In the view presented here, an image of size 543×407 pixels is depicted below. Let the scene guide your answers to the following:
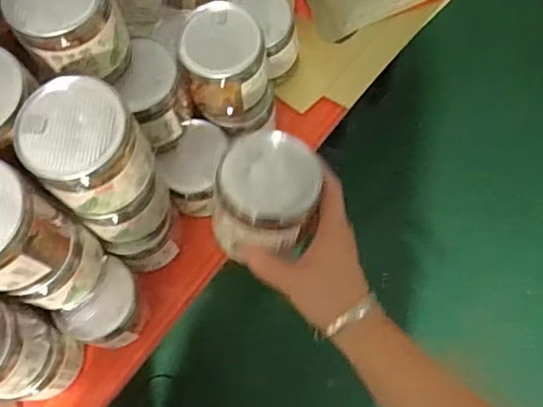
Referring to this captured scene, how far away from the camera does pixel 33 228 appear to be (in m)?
0.407

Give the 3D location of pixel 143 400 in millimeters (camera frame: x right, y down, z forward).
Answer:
(-289, 445, 1283)

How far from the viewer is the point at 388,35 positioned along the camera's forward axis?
69.6cm

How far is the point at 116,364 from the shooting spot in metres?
0.601

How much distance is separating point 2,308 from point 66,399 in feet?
0.628

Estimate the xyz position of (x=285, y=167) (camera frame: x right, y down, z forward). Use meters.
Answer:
(0.011, -0.028, 0.443)

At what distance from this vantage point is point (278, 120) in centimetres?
66.5

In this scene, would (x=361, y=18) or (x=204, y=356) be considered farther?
(x=204, y=356)

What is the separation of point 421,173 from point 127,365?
1218 mm

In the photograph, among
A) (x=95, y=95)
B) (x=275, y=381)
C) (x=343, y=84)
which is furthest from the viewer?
(x=275, y=381)

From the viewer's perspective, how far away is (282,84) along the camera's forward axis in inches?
27.51

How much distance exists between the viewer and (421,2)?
0.700 meters

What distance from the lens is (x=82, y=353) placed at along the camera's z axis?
0.575 metres

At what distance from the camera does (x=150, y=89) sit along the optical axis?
1.703 ft

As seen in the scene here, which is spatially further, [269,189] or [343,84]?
[343,84]

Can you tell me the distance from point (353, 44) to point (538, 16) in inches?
49.55

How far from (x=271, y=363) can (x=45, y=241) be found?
942mm

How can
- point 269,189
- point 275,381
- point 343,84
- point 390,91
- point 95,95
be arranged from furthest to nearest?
point 390,91 > point 275,381 > point 343,84 > point 269,189 > point 95,95

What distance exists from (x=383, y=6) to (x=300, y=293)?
16.52 inches

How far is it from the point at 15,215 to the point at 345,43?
0.459m

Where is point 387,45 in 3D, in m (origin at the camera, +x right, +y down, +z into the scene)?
(0.142, -0.194, 0.694)

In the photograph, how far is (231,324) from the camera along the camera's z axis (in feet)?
4.398
